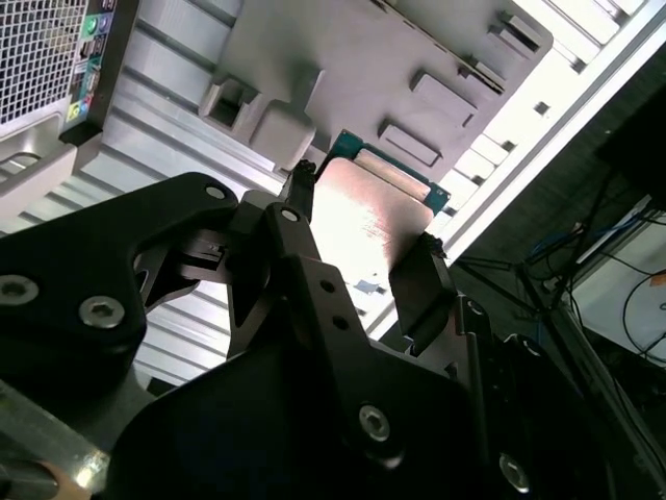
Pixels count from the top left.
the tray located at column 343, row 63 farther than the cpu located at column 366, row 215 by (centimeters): 18.6
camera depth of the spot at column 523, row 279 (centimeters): 128.0
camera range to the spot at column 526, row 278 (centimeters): 128.1
